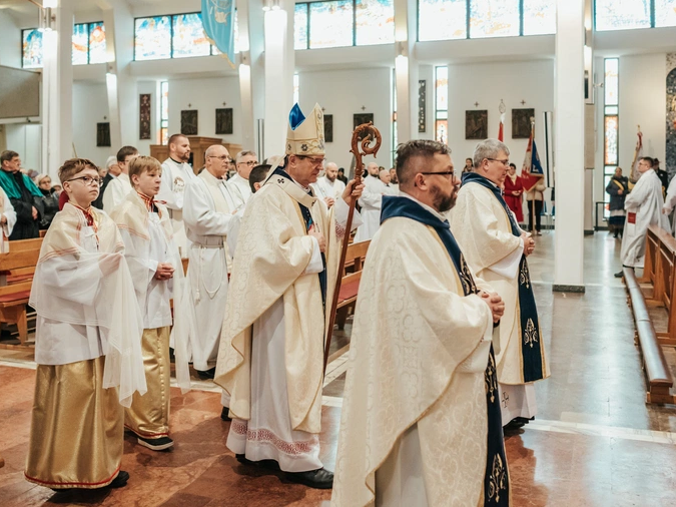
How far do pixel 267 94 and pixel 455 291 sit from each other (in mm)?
8394

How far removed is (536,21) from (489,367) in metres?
19.7

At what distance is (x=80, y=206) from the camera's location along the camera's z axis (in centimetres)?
352

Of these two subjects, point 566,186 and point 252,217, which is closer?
point 252,217

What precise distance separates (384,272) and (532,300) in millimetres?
2315

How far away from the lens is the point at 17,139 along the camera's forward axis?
21.4 m

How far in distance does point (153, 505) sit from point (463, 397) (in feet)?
5.79

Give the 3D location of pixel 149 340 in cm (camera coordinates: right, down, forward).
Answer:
(-109, 50, 421)

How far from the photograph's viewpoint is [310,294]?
3709mm

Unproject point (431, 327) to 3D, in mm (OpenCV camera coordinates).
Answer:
(304, 241, 2409)

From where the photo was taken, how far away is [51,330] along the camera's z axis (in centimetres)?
338

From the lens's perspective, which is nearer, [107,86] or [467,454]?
[467,454]

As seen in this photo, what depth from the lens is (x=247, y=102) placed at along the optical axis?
1815cm

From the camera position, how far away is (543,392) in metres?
5.35

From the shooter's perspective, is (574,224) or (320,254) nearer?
(320,254)

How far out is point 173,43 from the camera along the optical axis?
22.9 metres

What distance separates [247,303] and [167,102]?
21540 mm

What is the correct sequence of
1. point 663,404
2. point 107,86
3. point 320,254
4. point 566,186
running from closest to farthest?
point 320,254, point 663,404, point 566,186, point 107,86

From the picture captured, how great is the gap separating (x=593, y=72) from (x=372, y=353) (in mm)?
19243

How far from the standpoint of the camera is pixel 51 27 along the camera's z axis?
38.0 feet

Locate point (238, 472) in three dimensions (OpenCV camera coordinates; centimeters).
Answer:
(-52, 114, 382)

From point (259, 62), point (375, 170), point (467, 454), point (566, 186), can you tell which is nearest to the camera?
point (467, 454)

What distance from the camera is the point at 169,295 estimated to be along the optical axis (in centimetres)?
436
